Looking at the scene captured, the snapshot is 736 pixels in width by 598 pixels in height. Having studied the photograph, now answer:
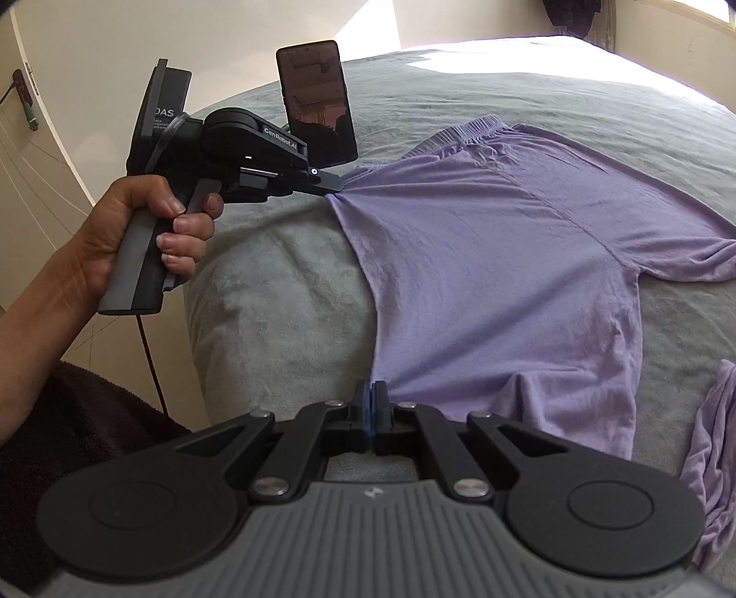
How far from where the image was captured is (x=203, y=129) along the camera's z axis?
0.620ft

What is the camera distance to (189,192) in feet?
0.690

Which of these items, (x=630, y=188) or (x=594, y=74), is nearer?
(x=630, y=188)

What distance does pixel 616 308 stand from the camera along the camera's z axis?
189 mm

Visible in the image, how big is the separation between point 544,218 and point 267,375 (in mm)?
246

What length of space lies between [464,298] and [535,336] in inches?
2.10

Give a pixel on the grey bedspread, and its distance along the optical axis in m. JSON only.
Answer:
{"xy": [276, 294], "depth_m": 0.246}

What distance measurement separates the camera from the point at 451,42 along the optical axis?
146.6 cm

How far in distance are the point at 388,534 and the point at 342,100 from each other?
1.396 ft

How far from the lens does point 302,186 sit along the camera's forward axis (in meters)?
0.279

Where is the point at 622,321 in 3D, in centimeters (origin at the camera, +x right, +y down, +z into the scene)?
(16.7, 1.0, 18.2)

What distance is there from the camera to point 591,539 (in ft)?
0.117

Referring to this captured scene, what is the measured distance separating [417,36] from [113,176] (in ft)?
5.365

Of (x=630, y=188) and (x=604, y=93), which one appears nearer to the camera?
(x=630, y=188)

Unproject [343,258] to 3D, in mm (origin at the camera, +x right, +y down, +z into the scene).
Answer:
(-21, -36, 262)

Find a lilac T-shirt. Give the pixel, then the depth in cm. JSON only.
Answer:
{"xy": [497, 257], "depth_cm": 23.5}

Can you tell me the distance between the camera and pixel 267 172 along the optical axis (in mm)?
249

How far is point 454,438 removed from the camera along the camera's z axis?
76 mm

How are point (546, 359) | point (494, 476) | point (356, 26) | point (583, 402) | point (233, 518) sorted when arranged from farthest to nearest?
point (356, 26), point (546, 359), point (583, 402), point (494, 476), point (233, 518)
